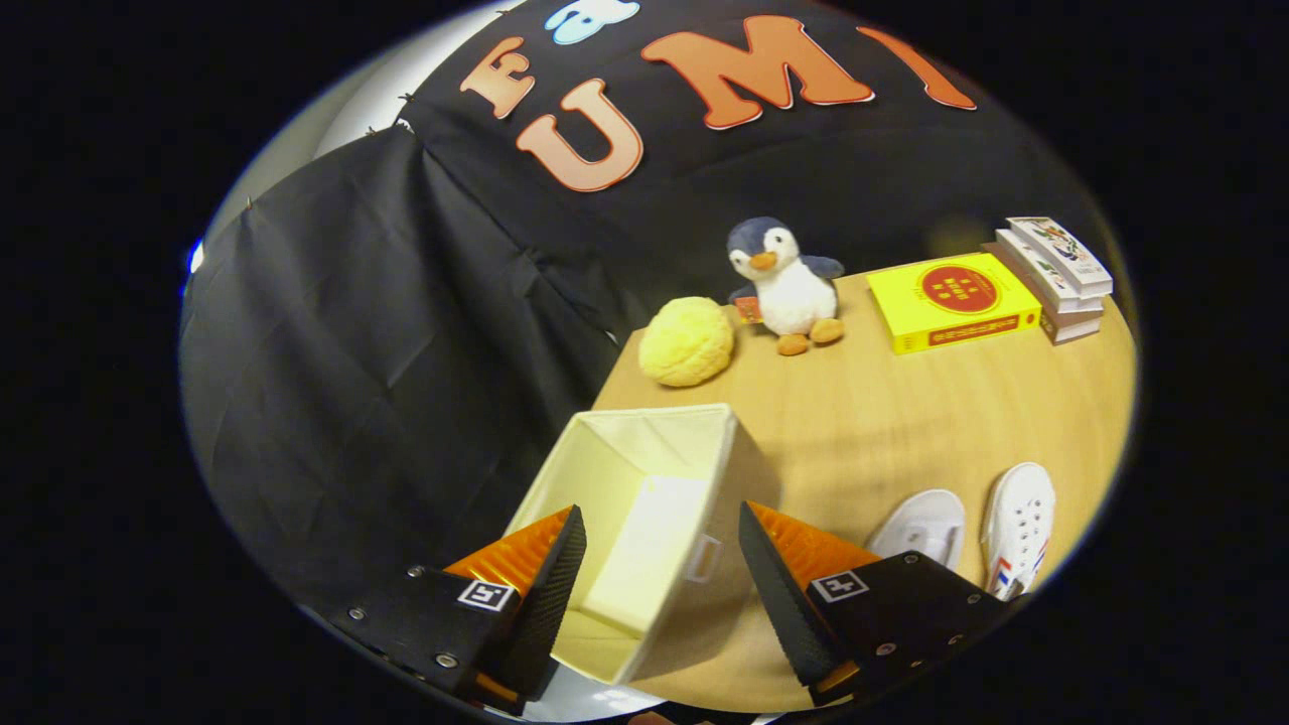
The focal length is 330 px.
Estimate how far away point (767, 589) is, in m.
0.085
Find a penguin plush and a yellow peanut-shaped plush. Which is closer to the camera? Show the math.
Penguin plush: pixel (794, 293), depth ≈ 42.4 cm
Yellow peanut-shaped plush: pixel (687, 343), depth ≈ 48.5 cm
Comparison: 42.4 < 48.5
Answer: penguin plush
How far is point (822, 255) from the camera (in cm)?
57.8
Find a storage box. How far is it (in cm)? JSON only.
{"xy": [660, 469], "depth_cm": 40.0}
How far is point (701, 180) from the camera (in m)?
0.555
